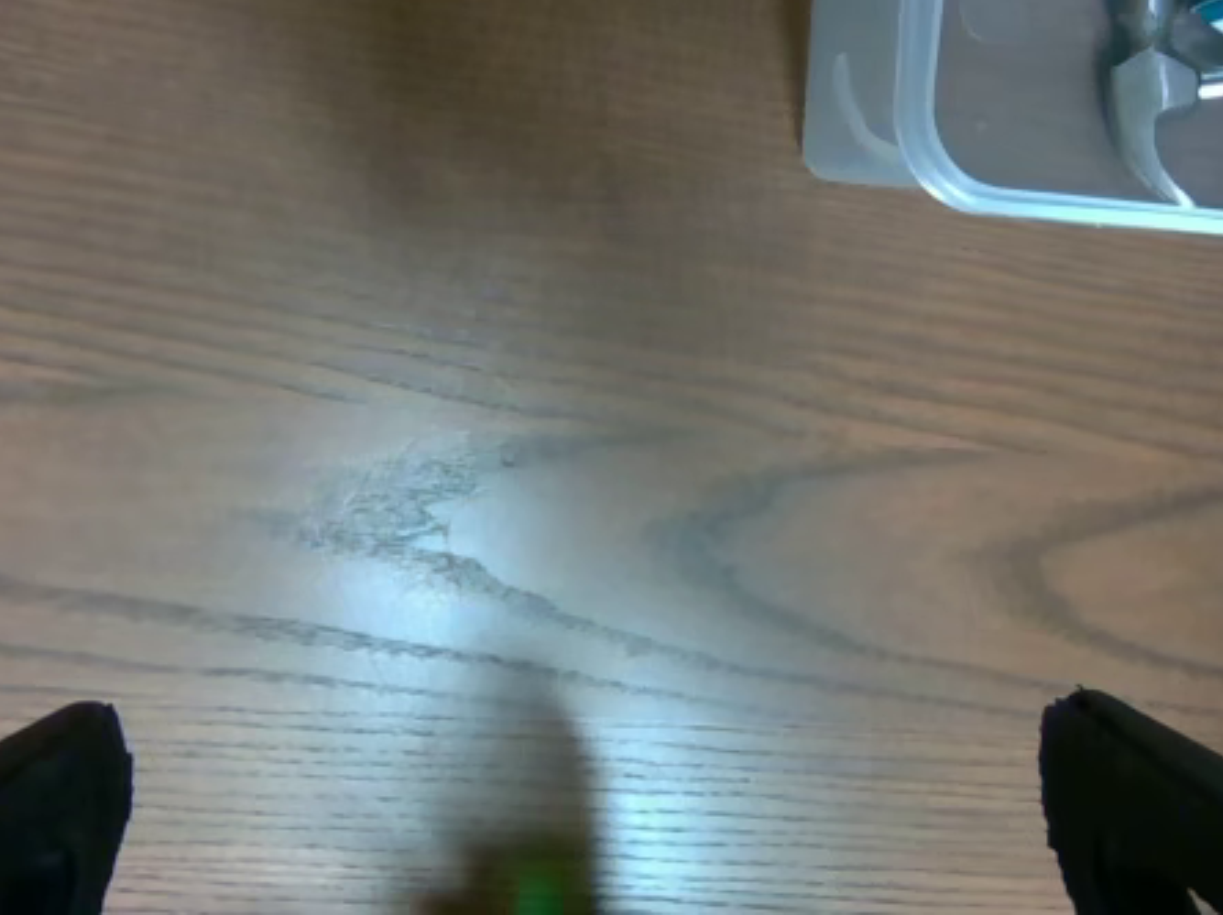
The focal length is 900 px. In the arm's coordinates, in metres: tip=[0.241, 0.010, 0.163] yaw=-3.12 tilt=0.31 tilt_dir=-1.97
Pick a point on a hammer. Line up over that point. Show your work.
Hammer: pixel (1161, 86)
Where the gripper would land: (534, 430)
Offset right in the picture ≈ 0.187 m
Offset up in the picture ≈ 0.104 m
Picture right, in the arm's axes = (cos(yaw), sin(yaw)) = (cos(-3.12), sin(-3.12)) = (-1.000, -0.022)
Picture up, in the arm's axes = (-sin(yaw), cos(yaw)) = (0.022, -1.000)
Move = offset right * picture right + offset up * picture up = 0.187 * (-1.000, -0.022) + 0.104 * (0.022, -1.000) = (-0.185, -0.108) m
Goal = tip + move = (0.241, 0.010) + (-0.185, -0.108) = (0.056, -0.098) m
Distance to move = sqrt((-0.185)^2 + (-0.108)^2) = 0.214 m
Lined up already (within 0.02 m)? 0.214 >= 0.02, so no
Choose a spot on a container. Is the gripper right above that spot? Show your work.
Container: pixel (966, 9)
Where the gripper would land: (534, 430)
Offset right in the picture ≈ 0.124 m
Offset up in the picture ≈ 0.123 m
Picture right, in the arm's axes = (cos(yaw), sin(yaw)) = (cos(-3.12), sin(-3.12)) = (-1.000, -0.022)
Picture up, in the arm's axes = (-sin(yaw), cos(yaw)) = (0.022, -1.000)
Move = offset right * picture right + offset up * picture up = 0.124 * (-1.000, -0.022) + 0.123 * (0.022, -1.000) = (-0.121, -0.126) m
Goal = tip + move = (0.241, 0.010) + (-0.121, -0.126) = (0.120, -0.116) m
Distance to move = sqrt((-0.121)^2 + (-0.126)^2) = 0.175 m
Lined up (within 0.02 m)? 0.175 >= 0.02, so no
